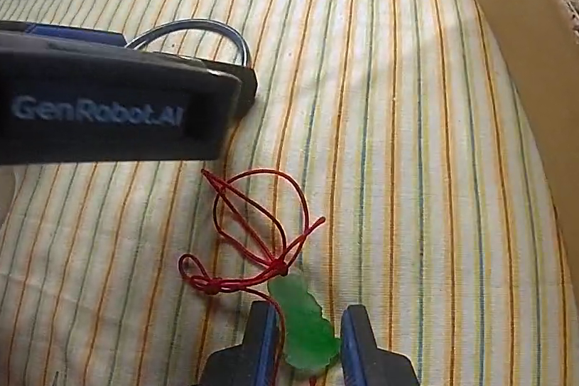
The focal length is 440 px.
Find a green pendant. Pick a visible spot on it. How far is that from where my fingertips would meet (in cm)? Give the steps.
Where the fingertips would meet: pixel (304, 320), depth ≈ 12.9 cm
Green pendant: pixel (311, 350), depth ≈ 11.8 cm
Forward = object depth − fingertip depth = 11.8 − 12.9 = -1.1 cm
Right of the fingertips ≈ 0.2 cm
Down from the fingertips ≈ 0.6 cm
Straight-line distance = √(forward² + right² + down²) = √((-1.1)² + 0.2² + 0.6²) = 1.3 cm
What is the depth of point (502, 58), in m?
0.155
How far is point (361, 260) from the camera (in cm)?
13.0
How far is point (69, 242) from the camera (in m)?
0.143
